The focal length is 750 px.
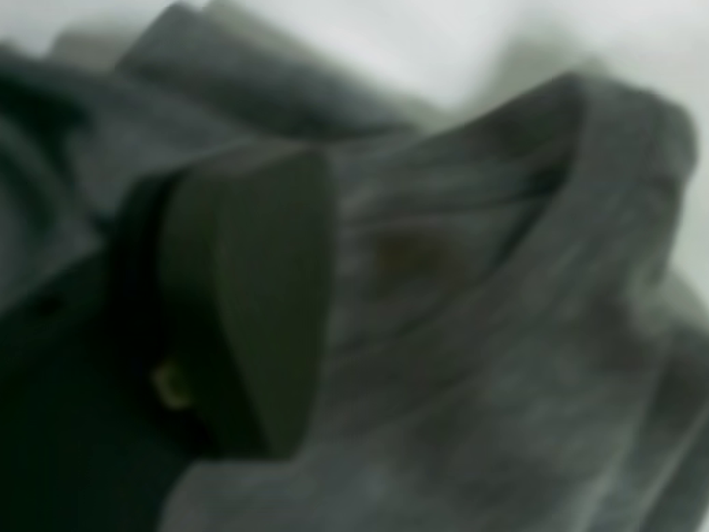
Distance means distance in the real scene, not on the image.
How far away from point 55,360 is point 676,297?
0.161 meters

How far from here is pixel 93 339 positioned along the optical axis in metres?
0.079

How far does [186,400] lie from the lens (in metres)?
0.088

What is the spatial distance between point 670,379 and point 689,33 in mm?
100

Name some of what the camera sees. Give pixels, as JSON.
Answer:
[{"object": "T-shirt", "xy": [499, 430]}]

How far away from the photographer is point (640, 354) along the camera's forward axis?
0.604ft

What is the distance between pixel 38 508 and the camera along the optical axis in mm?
73

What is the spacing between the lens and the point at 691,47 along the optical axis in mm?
198

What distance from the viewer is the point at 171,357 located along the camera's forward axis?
0.085m

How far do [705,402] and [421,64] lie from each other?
131 mm

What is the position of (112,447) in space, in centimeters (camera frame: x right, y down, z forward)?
(-2.2, 1.7, 8.0)

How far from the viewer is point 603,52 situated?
208 millimetres

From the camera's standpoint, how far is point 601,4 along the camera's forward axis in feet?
0.691

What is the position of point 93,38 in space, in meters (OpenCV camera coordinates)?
(-0.084, -0.077, 0.280)
